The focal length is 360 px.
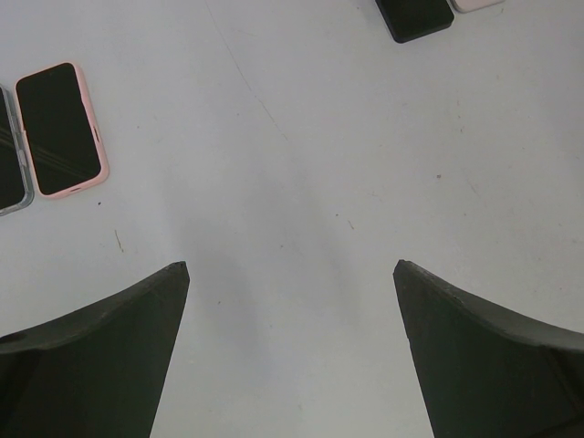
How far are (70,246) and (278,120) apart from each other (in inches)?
10.09

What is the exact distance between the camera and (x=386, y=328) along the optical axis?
0.343m

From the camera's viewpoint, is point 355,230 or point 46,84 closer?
point 355,230

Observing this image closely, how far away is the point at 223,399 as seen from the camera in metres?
0.337

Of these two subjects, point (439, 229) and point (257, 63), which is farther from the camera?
point (257, 63)

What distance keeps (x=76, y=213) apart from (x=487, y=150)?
0.440 m

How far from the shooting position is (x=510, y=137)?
1.222 ft

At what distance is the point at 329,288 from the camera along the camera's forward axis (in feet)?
1.153

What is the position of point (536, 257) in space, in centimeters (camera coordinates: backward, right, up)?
(-34.9, 23.8, -3.5)

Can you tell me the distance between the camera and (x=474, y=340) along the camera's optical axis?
8.3cm

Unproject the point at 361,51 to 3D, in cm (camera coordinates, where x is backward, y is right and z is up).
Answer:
(-39.8, 7.5, 19.1)

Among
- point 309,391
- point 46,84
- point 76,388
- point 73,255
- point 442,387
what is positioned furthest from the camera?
point 46,84

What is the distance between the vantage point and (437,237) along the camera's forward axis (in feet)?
1.170

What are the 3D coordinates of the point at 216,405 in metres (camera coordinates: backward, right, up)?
(-0.336, -0.074, -0.174)

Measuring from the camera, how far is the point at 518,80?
1.260 ft

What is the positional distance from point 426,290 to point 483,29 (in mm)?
407

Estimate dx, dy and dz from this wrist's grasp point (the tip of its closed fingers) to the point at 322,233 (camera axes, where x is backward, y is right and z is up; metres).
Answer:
(-0.213, 0.030, 0.006)

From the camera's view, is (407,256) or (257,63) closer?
(407,256)

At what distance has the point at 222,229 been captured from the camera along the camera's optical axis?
367mm

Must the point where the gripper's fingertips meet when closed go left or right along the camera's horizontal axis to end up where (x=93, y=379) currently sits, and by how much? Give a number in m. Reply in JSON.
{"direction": "left", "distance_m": 0.045}

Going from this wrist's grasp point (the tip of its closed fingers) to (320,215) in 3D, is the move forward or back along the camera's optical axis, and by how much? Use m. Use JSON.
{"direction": "forward", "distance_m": 0.216}

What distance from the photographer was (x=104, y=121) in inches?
15.54

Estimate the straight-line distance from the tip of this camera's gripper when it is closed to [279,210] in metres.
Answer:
0.221

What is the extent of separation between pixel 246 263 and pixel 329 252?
84 millimetres

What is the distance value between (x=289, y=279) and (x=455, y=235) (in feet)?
0.564

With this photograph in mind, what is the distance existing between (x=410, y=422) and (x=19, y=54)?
582 mm

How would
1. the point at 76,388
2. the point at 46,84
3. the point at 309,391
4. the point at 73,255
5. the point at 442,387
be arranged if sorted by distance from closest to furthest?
the point at 76,388 < the point at 442,387 < the point at 309,391 < the point at 73,255 < the point at 46,84
